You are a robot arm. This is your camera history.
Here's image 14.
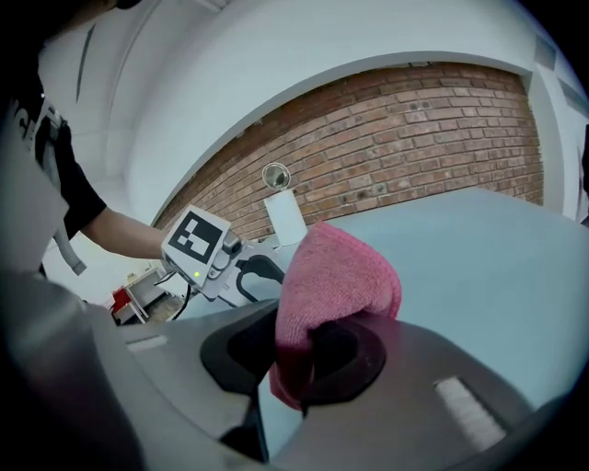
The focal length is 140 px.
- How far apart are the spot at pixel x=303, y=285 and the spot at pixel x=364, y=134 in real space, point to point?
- About 0.738 m.
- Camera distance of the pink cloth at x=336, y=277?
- About 0.064 m.
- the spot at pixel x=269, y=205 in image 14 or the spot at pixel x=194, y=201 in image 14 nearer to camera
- The spot at pixel x=269, y=205 in image 14.
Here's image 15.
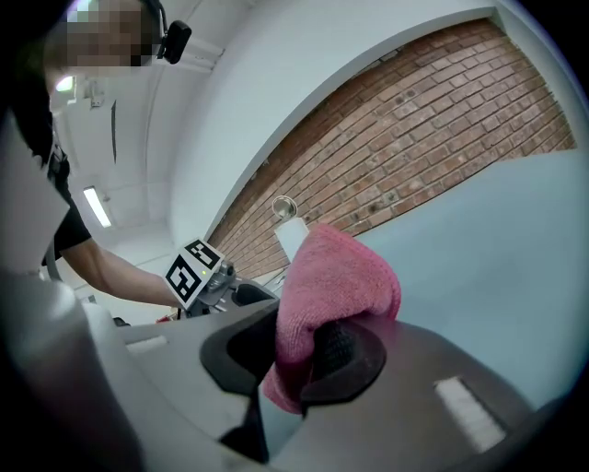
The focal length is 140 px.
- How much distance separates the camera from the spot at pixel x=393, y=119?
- About 0.427 m.
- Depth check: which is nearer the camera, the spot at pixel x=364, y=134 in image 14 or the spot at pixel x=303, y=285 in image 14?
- The spot at pixel x=303, y=285 in image 14.
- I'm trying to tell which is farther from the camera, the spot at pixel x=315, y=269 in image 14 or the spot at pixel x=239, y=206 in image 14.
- The spot at pixel x=239, y=206 in image 14.
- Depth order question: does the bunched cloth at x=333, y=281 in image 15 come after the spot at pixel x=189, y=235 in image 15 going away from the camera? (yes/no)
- No.
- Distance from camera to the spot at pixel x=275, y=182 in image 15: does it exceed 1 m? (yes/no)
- No.
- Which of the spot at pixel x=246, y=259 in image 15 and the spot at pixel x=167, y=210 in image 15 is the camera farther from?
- The spot at pixel x=167, y=210 in image 15.
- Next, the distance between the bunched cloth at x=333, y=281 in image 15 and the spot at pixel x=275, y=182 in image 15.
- About 0.889 m.
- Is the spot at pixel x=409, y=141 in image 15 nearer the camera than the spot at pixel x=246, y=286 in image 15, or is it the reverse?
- The spot at pixel x=246, y=286 in image 15.
